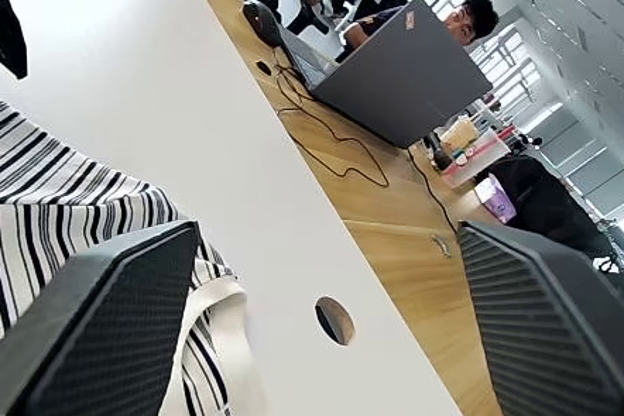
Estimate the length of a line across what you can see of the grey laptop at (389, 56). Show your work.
Physical span: about 23.8 cm
Opposite edges: (326, 105), (439, 20)
Apparent span = sqrt((439 - 326)^2 + (105 - 20)^2) = 141 px
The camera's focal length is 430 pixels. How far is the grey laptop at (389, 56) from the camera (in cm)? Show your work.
Distance from the camera = focal length * physical span / apparent span = 430 * 23.8 / 141 = 72.6 cm
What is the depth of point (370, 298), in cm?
45.5
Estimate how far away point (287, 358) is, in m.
0.316
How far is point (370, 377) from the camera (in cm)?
37.0
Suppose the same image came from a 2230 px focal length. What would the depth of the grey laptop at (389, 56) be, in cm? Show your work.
Distance from the camera = focal length * physical span / apparent span = 2230 * 23.8 / 141 = 376.4 cm
